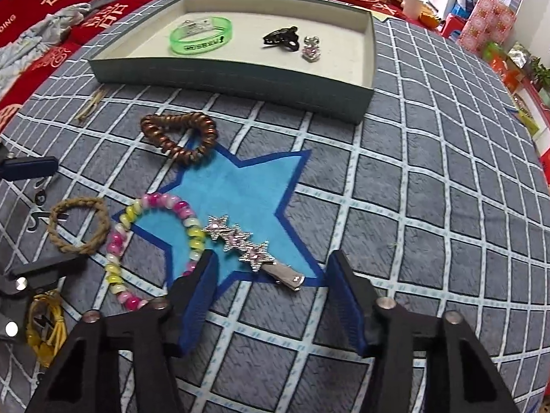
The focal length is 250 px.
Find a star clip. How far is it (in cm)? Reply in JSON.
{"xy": [217, 227], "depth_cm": 13.2}
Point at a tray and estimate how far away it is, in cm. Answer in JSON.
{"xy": [336, 85], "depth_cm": 15.0}
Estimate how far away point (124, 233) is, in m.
0.129
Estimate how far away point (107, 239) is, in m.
0.129
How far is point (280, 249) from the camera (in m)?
0.130
